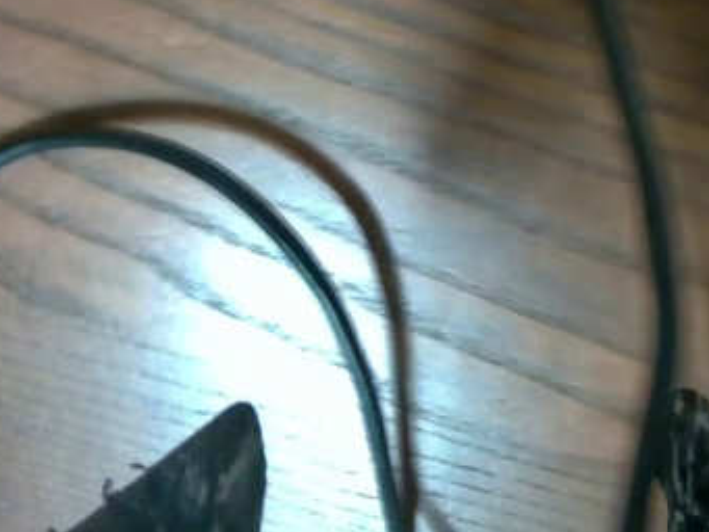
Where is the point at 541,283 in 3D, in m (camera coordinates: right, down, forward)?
(0.040, 0.004, 0.140)

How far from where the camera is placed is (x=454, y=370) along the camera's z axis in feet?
0.501

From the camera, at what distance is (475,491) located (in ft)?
0.543

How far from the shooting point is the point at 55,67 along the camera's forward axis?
143mm

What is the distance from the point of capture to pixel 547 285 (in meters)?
0.140

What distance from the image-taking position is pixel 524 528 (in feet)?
0.549

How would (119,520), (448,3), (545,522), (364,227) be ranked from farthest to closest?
(545,522), (364,227), (448,3), (119,520)

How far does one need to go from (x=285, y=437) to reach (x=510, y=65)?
102 millimetres

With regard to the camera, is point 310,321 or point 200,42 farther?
point 310,321

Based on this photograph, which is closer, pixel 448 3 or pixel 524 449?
pixel 448 3

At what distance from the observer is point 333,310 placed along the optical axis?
0.502 feet

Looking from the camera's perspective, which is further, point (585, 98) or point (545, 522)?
point (545, 522)

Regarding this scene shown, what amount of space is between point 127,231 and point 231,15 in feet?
0.176

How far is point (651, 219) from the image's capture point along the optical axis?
0.130 m

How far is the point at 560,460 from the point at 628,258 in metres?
0.053

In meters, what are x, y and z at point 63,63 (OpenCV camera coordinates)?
(-0.058, -0.041, 0.142)

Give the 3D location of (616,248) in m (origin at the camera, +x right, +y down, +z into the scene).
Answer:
(0.054, -0.004, 0.134)

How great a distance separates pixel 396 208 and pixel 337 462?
0.068m

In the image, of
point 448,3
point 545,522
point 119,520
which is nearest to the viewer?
point 119,520

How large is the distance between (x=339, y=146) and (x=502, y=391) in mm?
66

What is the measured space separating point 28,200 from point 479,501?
0.125m

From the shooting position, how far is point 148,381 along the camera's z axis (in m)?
0.171

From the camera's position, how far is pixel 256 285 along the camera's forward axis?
0.154m
